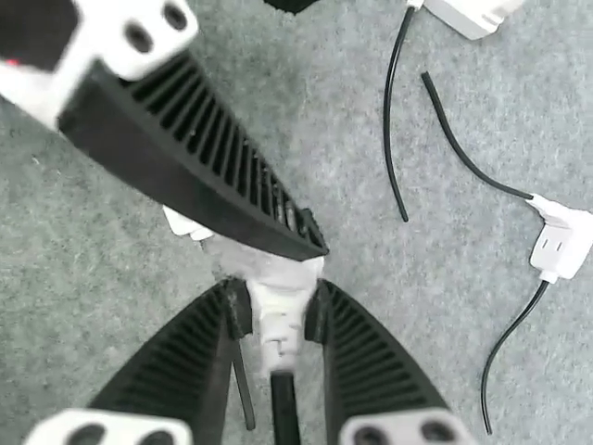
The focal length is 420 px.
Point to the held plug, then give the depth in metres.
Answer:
[275, 326], 0.115 metres

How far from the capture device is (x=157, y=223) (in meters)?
0.215

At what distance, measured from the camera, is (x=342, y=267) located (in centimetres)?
26.2

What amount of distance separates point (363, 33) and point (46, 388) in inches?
9.96

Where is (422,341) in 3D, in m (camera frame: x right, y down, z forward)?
(0.084, 0.085, 0.299)

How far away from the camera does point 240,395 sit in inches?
9.84

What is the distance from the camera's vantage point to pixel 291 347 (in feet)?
0.377

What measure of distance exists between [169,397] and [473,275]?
271 mm

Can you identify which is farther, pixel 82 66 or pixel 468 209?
pixel 468 209

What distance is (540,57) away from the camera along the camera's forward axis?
29.7 centimetres

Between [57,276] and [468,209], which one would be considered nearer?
[57,276]

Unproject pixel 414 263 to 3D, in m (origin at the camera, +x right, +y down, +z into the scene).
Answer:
(0.075, 0.028, 0.285)

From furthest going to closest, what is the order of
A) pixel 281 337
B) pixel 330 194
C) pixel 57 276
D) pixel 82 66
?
1. pixel 330 194
2. pixel 57 276
3. pixel 281 337
4. pixel 82 66

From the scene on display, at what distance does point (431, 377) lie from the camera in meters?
0.310

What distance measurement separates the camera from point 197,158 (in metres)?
0.082

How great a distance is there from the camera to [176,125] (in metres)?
0.081

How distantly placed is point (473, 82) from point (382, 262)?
13.4 centimetres

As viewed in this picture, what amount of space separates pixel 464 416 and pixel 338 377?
29.0cm
